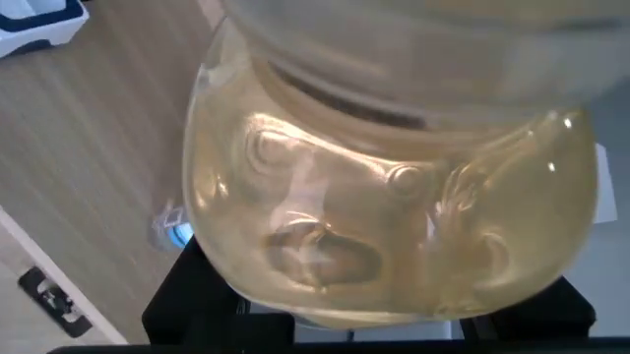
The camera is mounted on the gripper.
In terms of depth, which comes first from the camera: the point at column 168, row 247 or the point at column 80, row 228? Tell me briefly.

The point at column 80, row 228 is closer.

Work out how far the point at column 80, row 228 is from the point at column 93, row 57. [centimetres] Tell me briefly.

Somewhere around 22.6 centimetres.

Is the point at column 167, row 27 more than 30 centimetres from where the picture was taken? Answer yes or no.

yes

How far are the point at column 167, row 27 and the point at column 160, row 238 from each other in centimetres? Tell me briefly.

Around 35.5 centimetres, point to point.

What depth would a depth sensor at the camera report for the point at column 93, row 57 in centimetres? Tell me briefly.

Its depth is about 42.1 centimetres.

